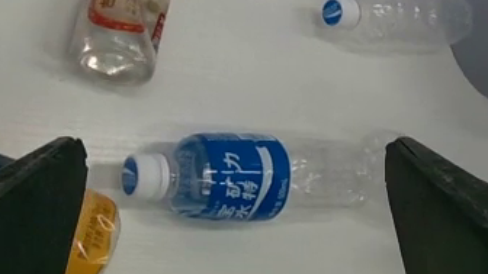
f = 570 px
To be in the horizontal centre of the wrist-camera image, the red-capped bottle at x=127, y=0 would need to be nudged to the right.
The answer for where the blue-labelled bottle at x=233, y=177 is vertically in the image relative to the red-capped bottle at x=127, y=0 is down.
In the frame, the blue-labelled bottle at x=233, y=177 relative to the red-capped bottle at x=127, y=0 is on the right.
